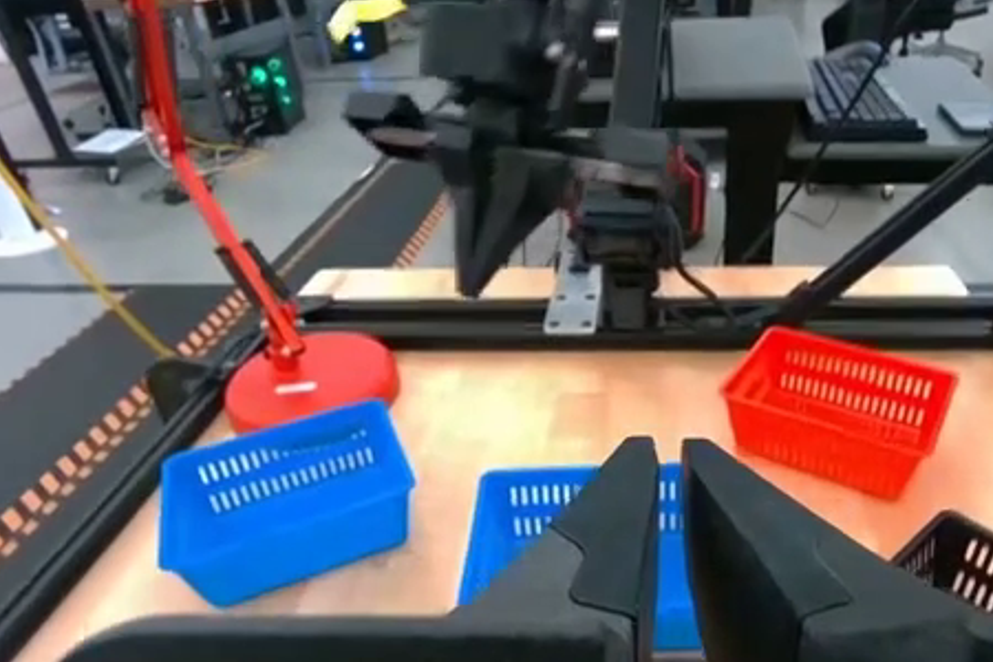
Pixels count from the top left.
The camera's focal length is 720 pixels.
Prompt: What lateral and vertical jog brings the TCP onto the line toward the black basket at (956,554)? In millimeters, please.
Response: 201 to the right, then 202 down

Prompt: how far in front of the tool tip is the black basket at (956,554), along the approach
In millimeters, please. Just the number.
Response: 263

